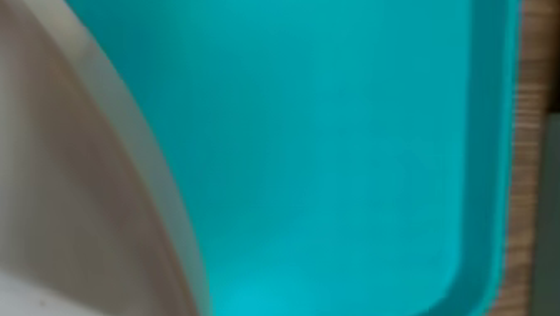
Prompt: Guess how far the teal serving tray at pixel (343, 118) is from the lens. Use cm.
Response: Roughly 27.6 centimeters.

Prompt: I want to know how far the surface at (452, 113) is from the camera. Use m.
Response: It's about 0.288 meters away.

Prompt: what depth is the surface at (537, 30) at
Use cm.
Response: Depth: 29.1 centimeters.

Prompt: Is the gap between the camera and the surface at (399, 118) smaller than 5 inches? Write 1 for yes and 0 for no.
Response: 0

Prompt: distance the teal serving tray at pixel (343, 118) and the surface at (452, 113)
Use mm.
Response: It's about 57 millimeters.

